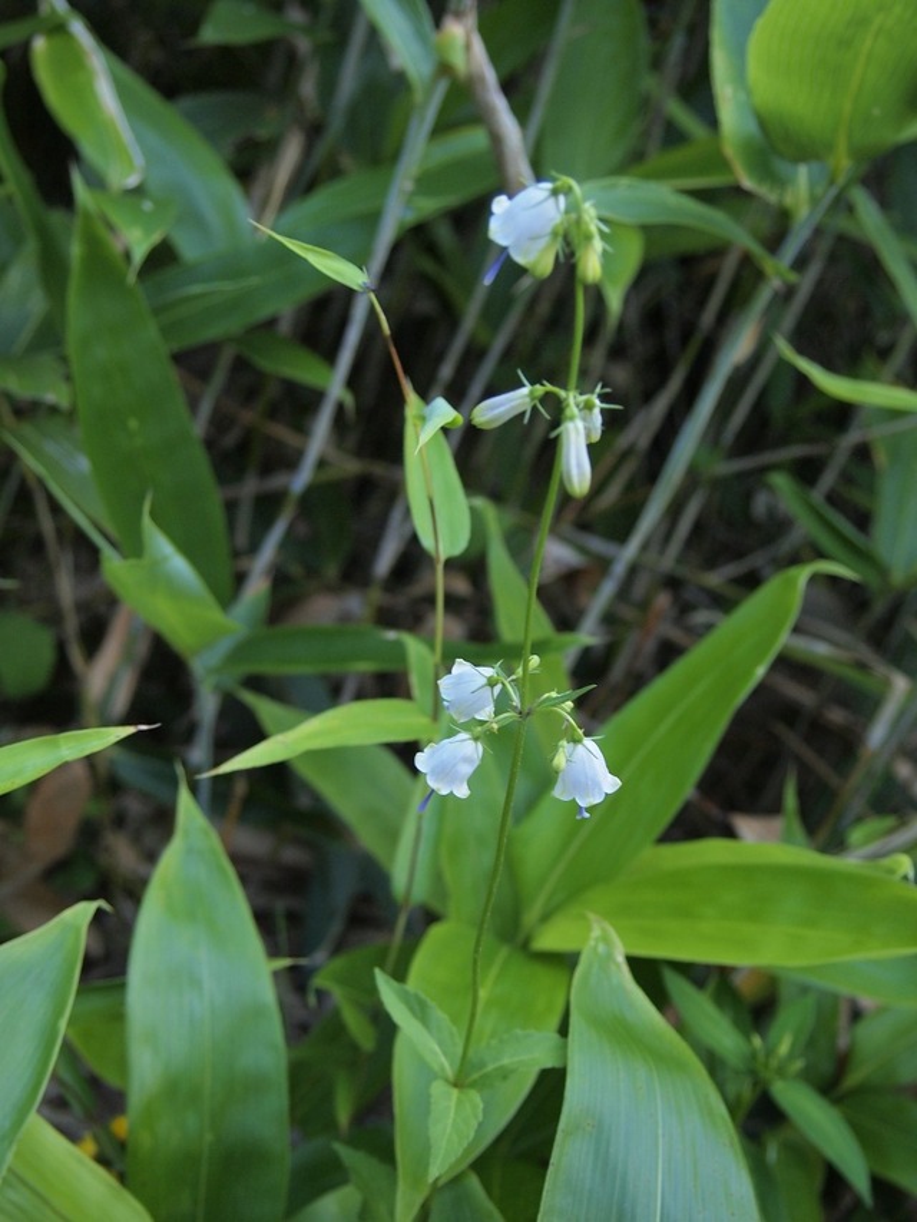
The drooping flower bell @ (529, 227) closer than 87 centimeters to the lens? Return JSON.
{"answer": true}
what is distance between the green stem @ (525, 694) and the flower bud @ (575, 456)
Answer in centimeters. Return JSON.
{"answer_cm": 4.9}
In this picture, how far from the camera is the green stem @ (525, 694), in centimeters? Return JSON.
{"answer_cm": 33.8}
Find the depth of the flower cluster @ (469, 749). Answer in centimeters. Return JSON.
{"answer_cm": 33.2}
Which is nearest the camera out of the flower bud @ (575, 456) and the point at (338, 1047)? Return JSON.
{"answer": "flower bud @ (575, 456)"}
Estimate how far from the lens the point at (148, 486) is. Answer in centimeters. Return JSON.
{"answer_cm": 53.3}
